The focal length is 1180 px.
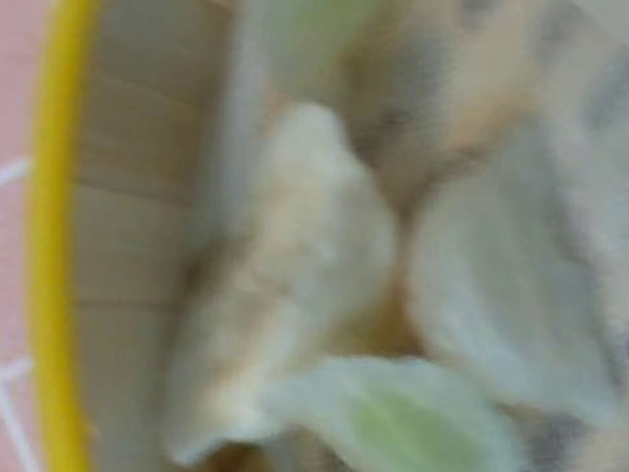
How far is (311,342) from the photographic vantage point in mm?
192

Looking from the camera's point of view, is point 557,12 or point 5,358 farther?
point 5,358

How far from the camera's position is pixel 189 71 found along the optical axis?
19.6cm

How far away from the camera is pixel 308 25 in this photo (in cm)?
19.1

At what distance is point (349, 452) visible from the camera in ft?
0.635

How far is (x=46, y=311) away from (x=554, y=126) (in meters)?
0.083

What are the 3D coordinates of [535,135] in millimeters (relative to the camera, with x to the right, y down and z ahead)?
(36, -16, 189)

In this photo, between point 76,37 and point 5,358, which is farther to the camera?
point 5,358

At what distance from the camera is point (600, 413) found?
0.186 meters

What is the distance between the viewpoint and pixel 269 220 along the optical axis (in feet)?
0.618

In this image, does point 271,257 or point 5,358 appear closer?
point 271,257

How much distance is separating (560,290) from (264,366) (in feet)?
0.161

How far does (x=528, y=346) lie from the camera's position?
0.190 m

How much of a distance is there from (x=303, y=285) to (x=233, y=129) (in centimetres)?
2.9

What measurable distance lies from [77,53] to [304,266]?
0.047 meters

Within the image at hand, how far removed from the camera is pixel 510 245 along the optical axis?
191 mm

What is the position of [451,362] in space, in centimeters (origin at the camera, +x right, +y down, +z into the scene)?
(2.3, 2.1, 19.4)

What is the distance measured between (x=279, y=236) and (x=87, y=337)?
0.108 feet

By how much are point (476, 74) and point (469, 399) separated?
0.053m

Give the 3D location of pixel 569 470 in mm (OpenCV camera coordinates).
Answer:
(41, 38, 188)

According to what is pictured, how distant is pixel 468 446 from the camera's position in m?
0.192
